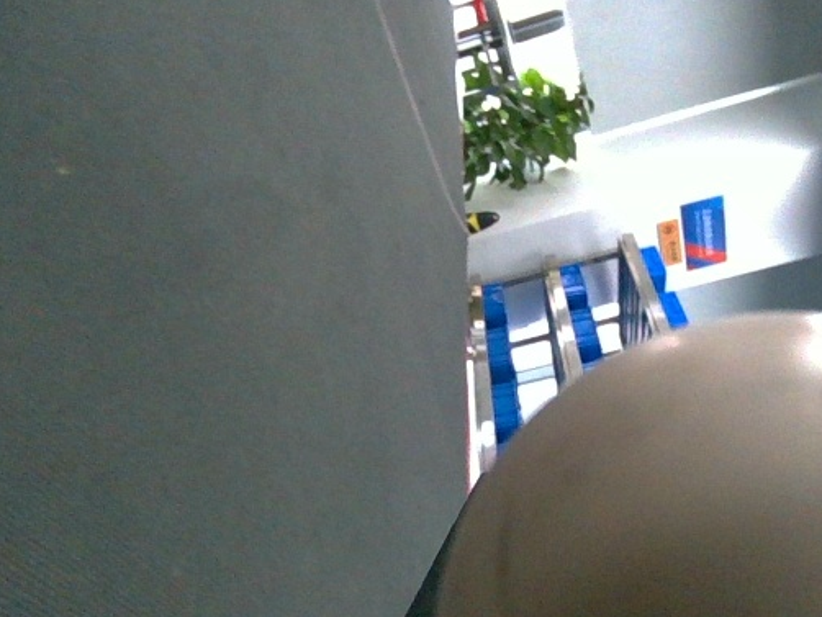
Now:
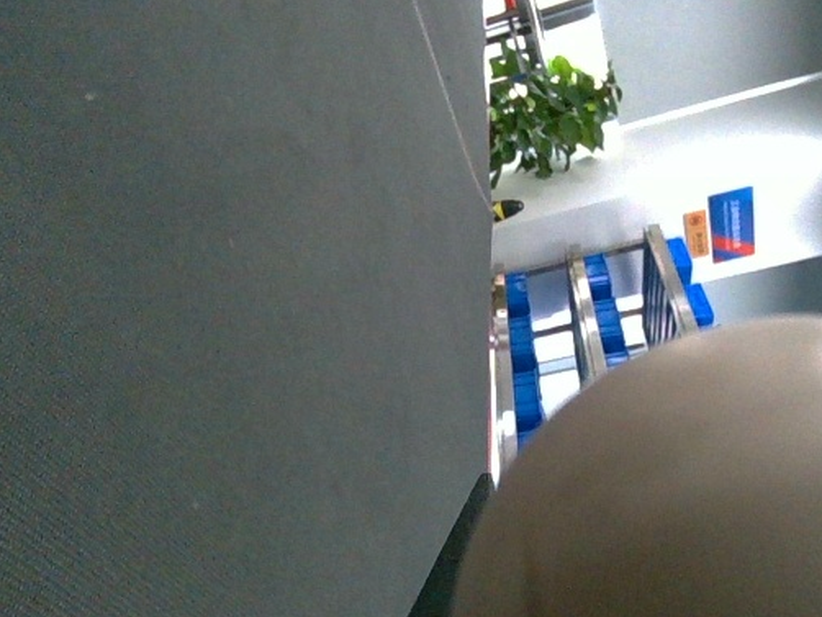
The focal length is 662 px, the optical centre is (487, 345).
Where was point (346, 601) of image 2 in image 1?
out of view
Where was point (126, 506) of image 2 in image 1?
[107, 584]
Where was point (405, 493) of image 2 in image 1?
[384, 530]
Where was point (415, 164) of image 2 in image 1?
[389, 193]
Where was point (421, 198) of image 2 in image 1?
[396, 227]
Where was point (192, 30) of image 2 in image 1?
[164, 88]
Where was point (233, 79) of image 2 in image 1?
[205, 132]
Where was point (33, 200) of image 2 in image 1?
[8, 284]
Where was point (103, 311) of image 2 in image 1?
[80, 388]
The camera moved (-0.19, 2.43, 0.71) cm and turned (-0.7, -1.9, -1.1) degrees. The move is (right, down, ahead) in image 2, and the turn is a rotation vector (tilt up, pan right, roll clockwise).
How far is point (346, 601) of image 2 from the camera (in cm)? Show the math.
In image 1: out of view, so can't triangulate
Depth: about 40.6 cm
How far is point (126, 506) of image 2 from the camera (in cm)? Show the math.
In image 1: (107, 584)
Lens distortion: small
Without the rotation = (107, 584) rotated by (0.7, 1.9, 1.1) degrees = (133, 564)
Parallax in y = 564 - 506 = 58 px
Pixels from centre = 564 - 345 = 219 px
Depth = (focal length * move down - pixels from centre * move ahead) / parallax = (662 * 2.43 - 219 * 0.71) / 58 = (1608.66 - 155.49) / 58 = 1453.17 / 58 = 25.1 cm
